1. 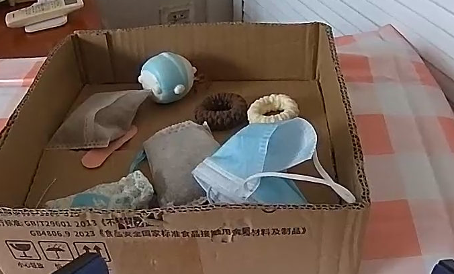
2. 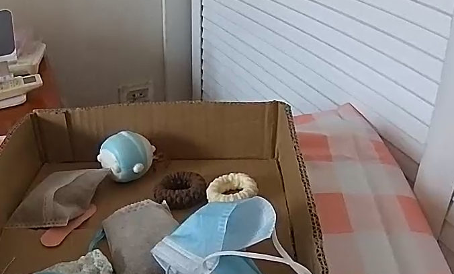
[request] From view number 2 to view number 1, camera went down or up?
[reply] Down.
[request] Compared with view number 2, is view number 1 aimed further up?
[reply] No.
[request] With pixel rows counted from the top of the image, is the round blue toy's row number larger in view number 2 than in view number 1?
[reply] Yes.
